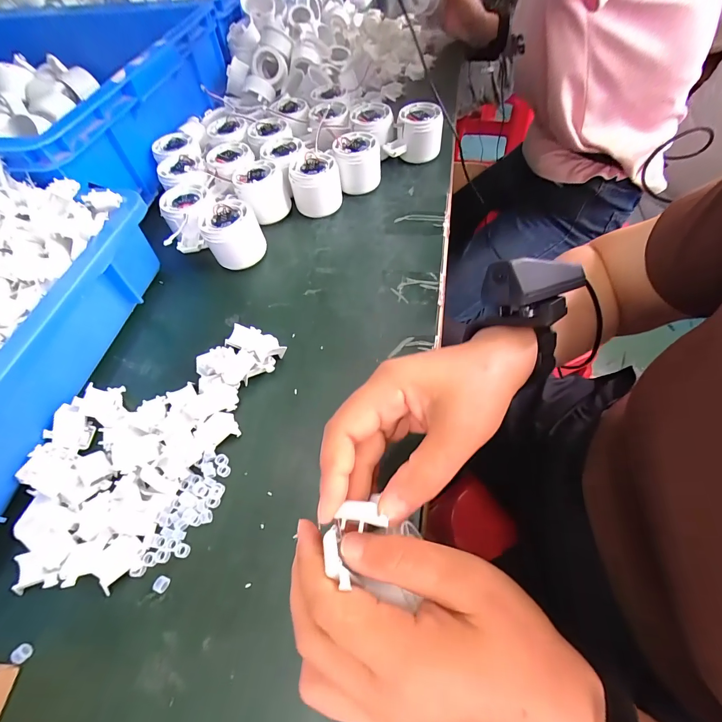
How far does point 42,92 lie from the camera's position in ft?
1.78

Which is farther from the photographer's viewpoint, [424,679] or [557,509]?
[557,509]

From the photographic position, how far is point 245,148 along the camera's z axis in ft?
1.41

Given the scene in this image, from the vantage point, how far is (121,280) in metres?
0.33

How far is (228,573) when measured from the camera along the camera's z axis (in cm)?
24.0

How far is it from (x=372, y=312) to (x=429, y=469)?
205 millimetres

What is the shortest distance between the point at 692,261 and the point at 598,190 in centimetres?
51.5

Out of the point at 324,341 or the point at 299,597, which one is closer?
the point at 299,597

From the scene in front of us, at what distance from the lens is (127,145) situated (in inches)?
16.74

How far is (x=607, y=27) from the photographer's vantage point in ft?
1.41

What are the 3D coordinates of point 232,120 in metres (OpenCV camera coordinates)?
(-0.172, -0.322, 0.474)

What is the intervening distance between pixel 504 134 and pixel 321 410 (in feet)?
7.04

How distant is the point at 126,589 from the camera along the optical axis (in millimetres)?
237

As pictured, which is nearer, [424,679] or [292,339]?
[424,679]

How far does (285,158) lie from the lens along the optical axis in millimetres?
420

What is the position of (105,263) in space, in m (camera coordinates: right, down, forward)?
(-0.226, -0.086, 0.313)

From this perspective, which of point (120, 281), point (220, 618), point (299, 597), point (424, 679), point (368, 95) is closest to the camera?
point (424, 679)

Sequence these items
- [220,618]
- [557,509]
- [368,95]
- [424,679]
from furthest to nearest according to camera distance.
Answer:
[368,95] → [557,509] → [220,618] → [424,679]

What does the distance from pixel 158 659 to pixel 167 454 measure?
0.13 meters

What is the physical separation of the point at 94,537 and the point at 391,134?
1.720 ft

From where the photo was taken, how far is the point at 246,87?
54.8 centimetres

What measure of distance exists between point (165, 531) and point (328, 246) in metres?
0.31

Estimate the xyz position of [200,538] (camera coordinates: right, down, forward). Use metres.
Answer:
(-0.113, 0.126, 0.251)
